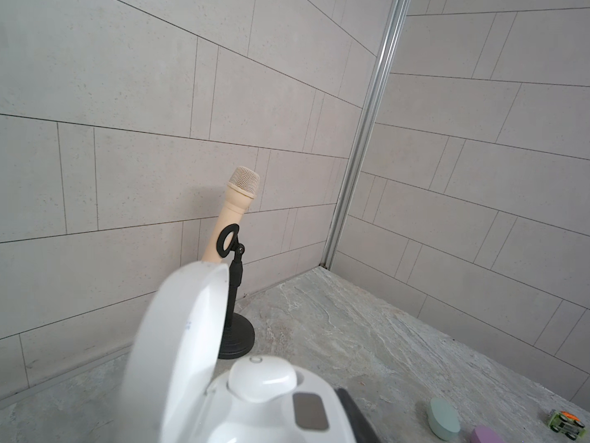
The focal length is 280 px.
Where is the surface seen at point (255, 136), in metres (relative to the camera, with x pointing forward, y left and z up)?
(0.553, 0.082, 0.153)

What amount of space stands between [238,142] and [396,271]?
1.960 feet

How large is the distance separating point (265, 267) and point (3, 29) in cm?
58.7

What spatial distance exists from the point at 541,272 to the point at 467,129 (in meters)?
0.349

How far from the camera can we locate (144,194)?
410mm

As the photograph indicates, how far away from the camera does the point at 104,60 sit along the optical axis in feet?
1.066

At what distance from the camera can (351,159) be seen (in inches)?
34.60

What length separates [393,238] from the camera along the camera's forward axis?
0.852 m

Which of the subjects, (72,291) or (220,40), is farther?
(220,40)

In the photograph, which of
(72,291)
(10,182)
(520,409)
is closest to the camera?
(10,182)

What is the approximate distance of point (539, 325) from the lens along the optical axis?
0.677 meters

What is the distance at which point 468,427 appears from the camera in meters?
0.470

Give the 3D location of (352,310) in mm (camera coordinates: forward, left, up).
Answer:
(720, -145, -219)

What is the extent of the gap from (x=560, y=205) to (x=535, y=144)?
13.0 cm

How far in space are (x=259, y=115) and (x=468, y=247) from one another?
60.4 cm

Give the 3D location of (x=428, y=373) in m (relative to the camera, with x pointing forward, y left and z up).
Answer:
(0.566, -0.268, -0.292)

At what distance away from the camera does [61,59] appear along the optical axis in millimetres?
294

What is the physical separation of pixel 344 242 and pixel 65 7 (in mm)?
820

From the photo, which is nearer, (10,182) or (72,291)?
(10,182)

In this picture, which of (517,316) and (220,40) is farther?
(517,316)

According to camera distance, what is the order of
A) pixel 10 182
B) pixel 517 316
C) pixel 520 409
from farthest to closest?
pixel 517 316
pixel 520 409
pixel 10 182

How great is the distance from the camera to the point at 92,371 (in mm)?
377

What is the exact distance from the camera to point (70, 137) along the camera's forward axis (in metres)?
0.318
